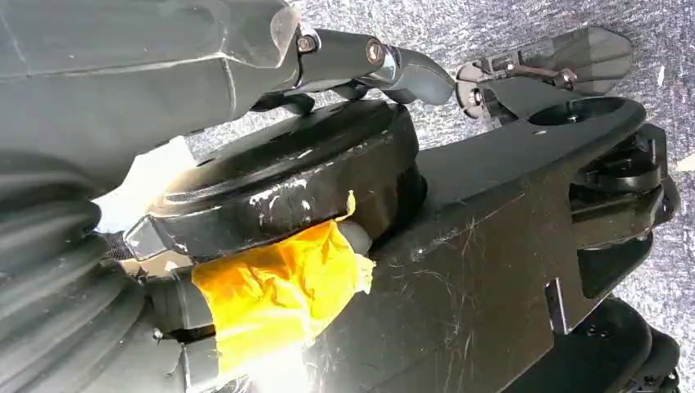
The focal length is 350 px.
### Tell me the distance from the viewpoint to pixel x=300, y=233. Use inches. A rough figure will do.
5 inches

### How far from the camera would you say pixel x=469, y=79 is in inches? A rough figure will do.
22 inches

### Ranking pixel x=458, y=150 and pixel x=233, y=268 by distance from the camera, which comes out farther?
pixel x=458, y=150

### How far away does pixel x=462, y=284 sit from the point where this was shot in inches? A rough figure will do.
6 inches

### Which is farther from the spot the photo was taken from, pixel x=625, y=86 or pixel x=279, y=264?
pixel x=625, y=86

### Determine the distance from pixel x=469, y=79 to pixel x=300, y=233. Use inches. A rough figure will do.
21 inches

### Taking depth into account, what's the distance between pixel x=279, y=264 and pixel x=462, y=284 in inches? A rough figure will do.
3 inches

